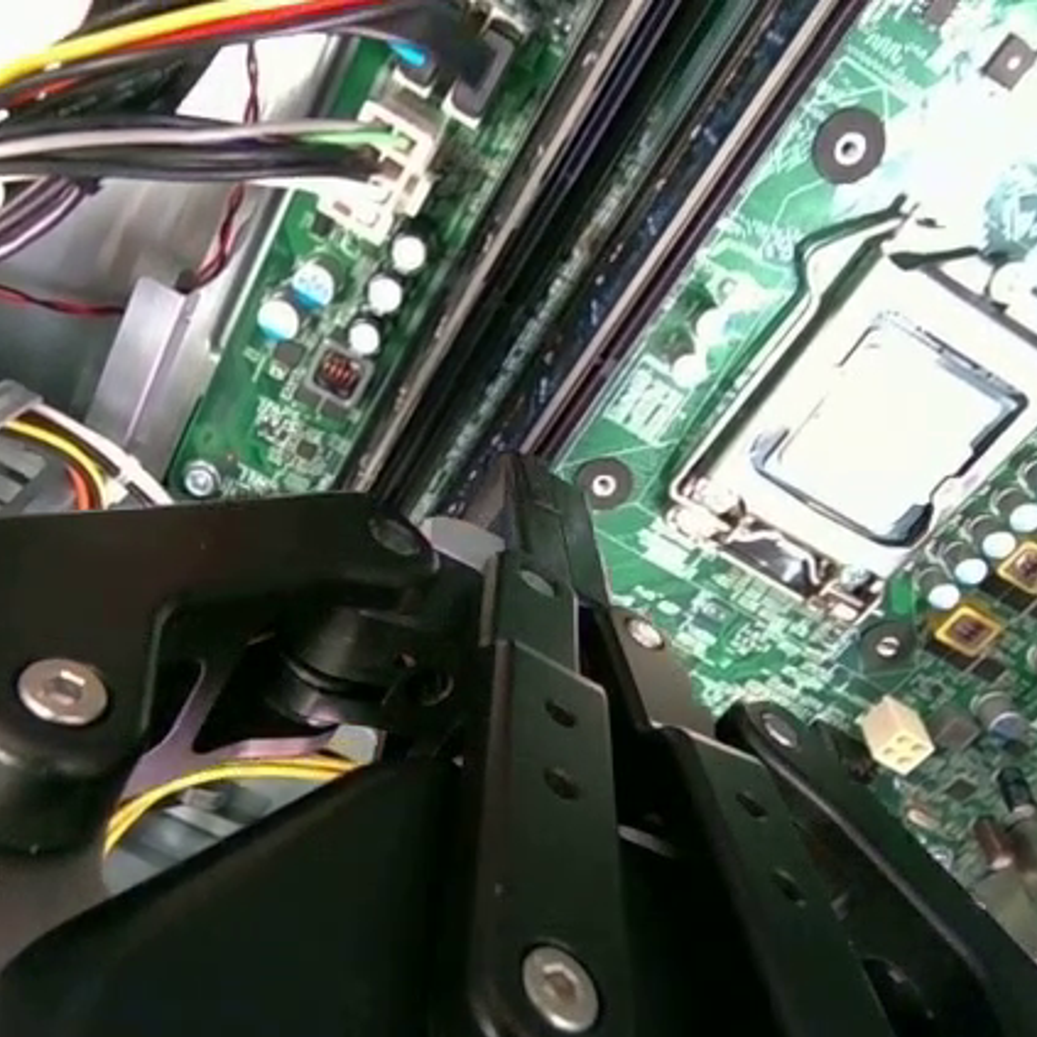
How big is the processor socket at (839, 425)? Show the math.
Real span ≈ 7.1 cm
Edges: (723, 550), (989, 266)
Span in pixels = sqrt((989 - 723)^2 + (550 - 266)^2) = 389 px
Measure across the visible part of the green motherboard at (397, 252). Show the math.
Real span ≈ 3.4 cm
Edges: (292, 198), (458, 283)
Span in pixels = sqrt((458 - 292)^2 + (283 - 198)^2) = 186 px
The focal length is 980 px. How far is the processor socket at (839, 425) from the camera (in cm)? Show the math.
Depth = focal length * real span / span in pixels = 980 * 7.1 / 389 = 17.9 cm
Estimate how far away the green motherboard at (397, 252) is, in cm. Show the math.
Depth = focal length * real span / span in pixels = 980 * 3.4 / 186 = 17.9 cm
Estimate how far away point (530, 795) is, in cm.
8.2
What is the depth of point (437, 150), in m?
0.161
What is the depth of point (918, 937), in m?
0.100
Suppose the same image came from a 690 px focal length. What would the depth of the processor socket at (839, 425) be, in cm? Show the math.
Depth = focal length * real span / span in pixels = 690 * 7.1 / 389 = 12.6 cm
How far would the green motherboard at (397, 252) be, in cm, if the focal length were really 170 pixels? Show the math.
Depth = focal length * real span / span in pixels = 170 * 3.4 / 186 = 3.1 cm
